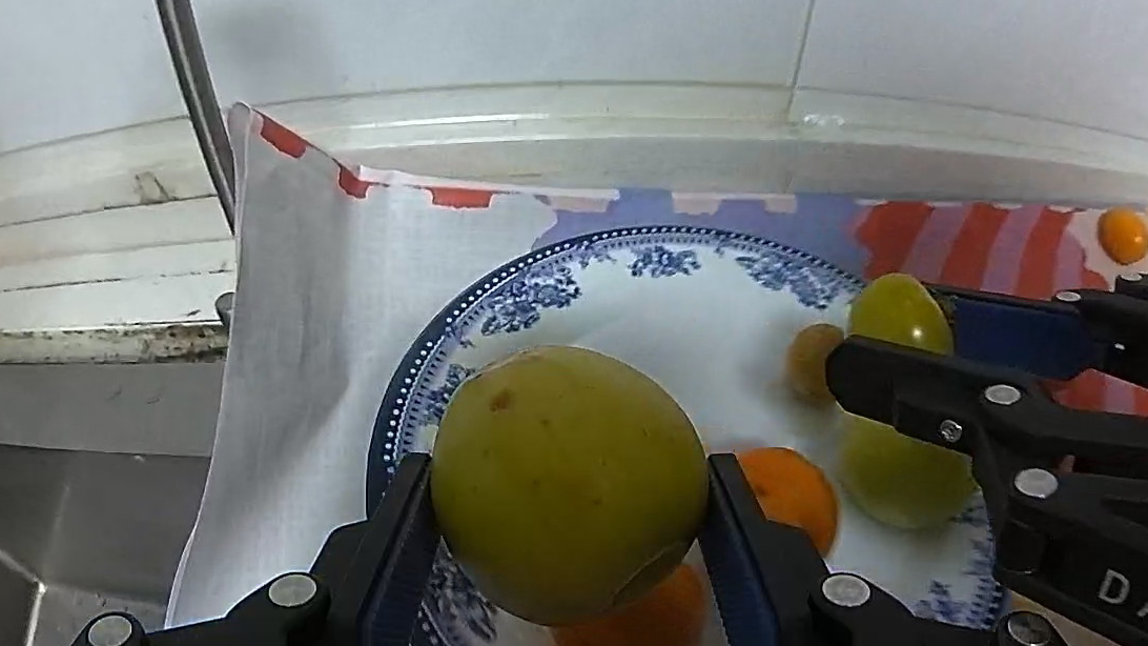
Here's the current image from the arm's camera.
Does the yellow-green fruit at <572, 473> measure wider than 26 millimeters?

yes

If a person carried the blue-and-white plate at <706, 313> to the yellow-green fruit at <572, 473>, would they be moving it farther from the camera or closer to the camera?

closer

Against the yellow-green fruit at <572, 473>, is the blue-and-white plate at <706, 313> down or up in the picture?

up

